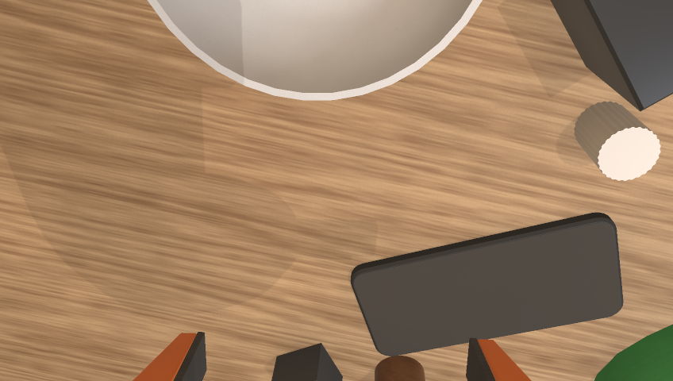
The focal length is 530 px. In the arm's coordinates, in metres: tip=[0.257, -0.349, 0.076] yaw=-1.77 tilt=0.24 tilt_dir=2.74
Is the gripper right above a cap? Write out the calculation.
Cap: at (617, 140)
Where the gripper would land: (352, 163)
Gap right in the picture: about 0.111 m
Gap up in the picture: about 0.032 m
Picture right, in the arm's axes = (cos(yaw), sin(yaw)) = (cos(-1.77), sin(-1.77)) = (-0.198, -0.980)
Picture up, in the arm's axes = (-sin(yaw), cos(yaw)) = (0.980, -0.198)
Move = gap right * picture right + gap up * picture up = 0.111 * (-0.198, -0.980) + 0.032 * (0.980, -0.198) = (0.009, -0.115) m
Goal = tip + move = (0.257, -0.349) + (0.009, -0.115) = (0.266, -0.464) m
Distance to move = sqrt(0.009^2 + (-0.115)^2) = 0.115 m
Lined up (within 0.02 m)? 0.115 >= 0.02, so no
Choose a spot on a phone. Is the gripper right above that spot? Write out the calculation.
Phone: at (492, 286)
Where the gripper would land: (352, 163)
Gap right in the picture: about 0.079 m
Gap up in the picture: about -0.067 m
Picture right, in the arm's axes = (cos(yaw), sin(yaw)) = (cos(-1.77), sin(-1.77)) = (-0.198, -0.980)
Picture up, in the arm's axes = (-sin(yaw), cos(yaw)) = (0.980, -0.198)
Move = gap right * picture right + gap up * picture up = 0.079 * (-0.198, -0.980) + (-0.067) * (0.980, -0.198) = (-0.081, -0.064) m
Goal = tip + move = (0.257, -0.349) + (-0.081, -0.064) = (0.176, -0.413) m
Distance to move = sqrt((-0.081)^2 + (-0.064)^2) = 0.103 m
Lined up (within 0.02 m)? 0.103 >= 0.02, so no
